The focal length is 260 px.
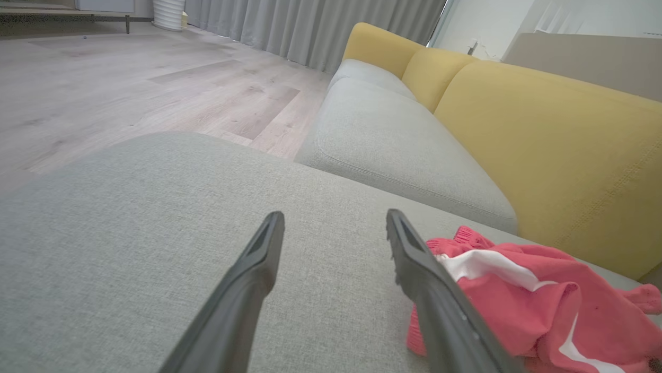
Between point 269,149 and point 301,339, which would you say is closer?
point 301,339

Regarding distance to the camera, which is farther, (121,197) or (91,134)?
(91,134)

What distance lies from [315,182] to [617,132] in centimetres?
64.7

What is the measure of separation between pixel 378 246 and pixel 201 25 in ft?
13.557

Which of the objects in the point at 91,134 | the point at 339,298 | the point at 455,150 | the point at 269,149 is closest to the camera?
the point at 339,298

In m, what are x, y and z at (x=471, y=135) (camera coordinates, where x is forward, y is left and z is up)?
(1.040, -0.566, 0.205)

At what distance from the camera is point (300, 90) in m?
2.309

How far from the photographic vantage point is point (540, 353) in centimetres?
17.9

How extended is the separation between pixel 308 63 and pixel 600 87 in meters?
3.332

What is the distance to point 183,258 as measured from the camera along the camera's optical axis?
20.3cm

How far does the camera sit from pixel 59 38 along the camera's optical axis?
1.564 m

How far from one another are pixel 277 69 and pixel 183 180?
275.3cm

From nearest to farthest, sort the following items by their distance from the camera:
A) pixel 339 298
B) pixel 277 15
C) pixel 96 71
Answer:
pixel 339 298
pixel 96 71
pixel 277 15

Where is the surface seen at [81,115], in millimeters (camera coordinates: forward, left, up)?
(967, 952, 273)

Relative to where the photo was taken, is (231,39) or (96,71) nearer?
(96,71)

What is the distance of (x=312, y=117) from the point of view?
69.95 inches

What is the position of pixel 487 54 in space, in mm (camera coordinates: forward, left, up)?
(1761, -1071, 903)

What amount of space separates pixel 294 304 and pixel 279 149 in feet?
3.534

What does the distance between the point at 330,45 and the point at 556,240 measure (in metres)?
3.460

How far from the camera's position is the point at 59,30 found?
1.691m

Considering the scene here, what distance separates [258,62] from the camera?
272.8 cm

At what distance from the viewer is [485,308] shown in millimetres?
180

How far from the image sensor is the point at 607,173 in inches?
19.81
